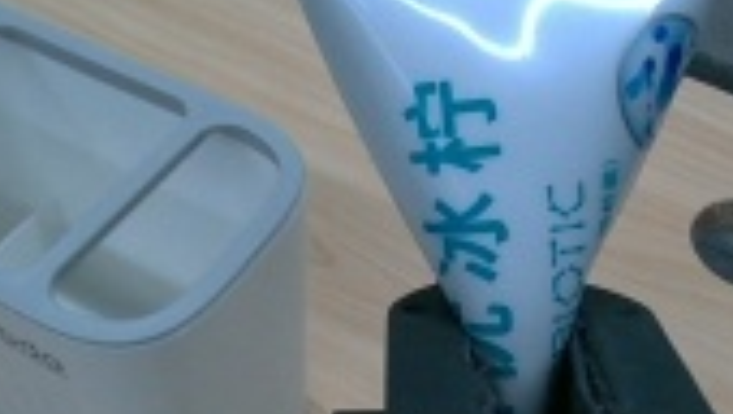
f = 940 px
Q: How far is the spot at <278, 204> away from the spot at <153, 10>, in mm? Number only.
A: 273
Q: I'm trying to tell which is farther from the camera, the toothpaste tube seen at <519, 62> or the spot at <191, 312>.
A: spot at <191, 312>
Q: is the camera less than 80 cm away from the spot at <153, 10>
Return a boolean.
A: true
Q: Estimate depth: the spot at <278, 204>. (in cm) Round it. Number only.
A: 23
